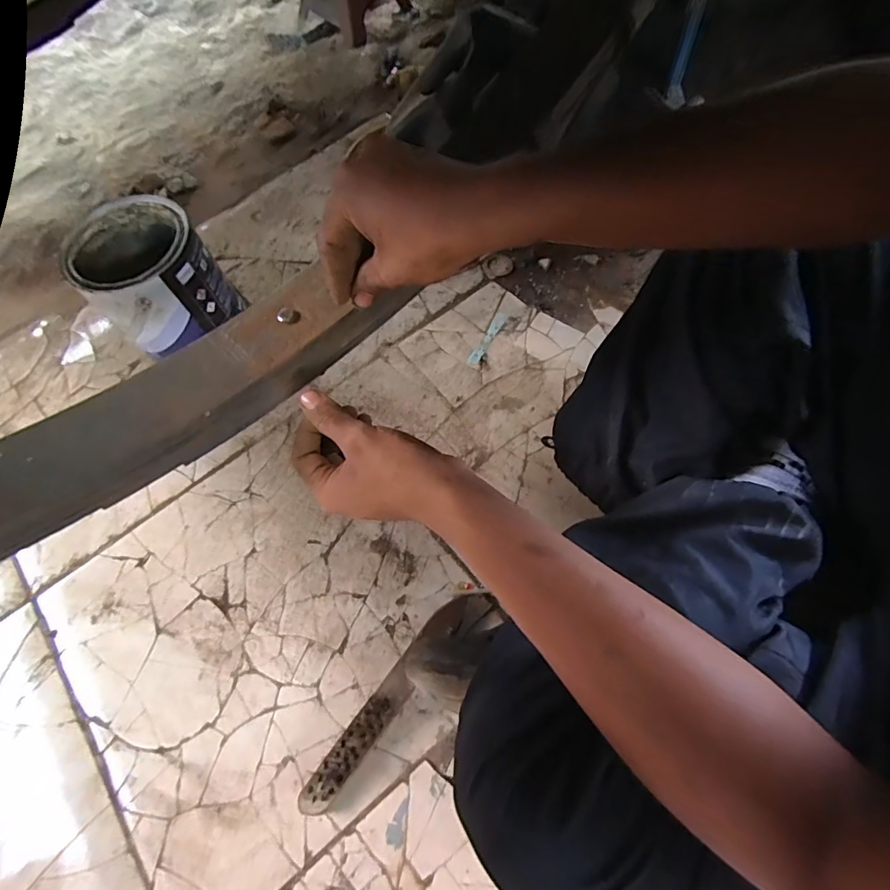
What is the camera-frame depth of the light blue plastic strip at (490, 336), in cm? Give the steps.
Opposite edges: (505, 313), (471, 366)
Actual size parallel to the image plane ≈ 8.7 cm
Size in the image = √((505 − 471)² + (366 − 313)²) = 63 px
Focal length ≈ 480 px
Depth = focal length × actual size / size in the image = 480 × 8.7 / 63 = 66.3 cm
